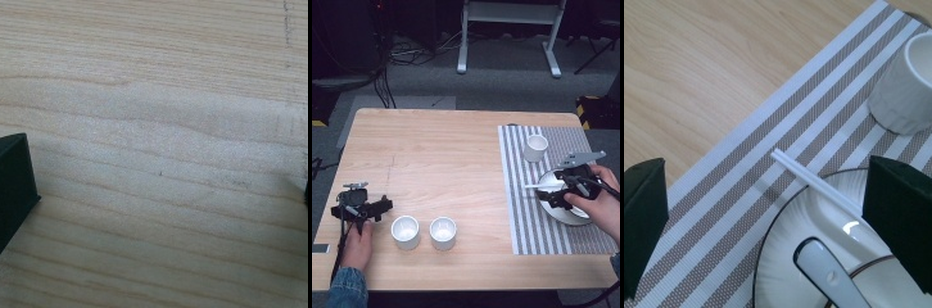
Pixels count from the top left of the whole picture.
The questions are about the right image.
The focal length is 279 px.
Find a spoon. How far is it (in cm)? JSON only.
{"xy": [825, 271], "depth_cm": 13.0}
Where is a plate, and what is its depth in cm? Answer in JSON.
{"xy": [778, 256], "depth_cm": 20.3}
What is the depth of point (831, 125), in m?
0.265
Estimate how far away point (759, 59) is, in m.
0.292
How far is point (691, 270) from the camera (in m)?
0.207
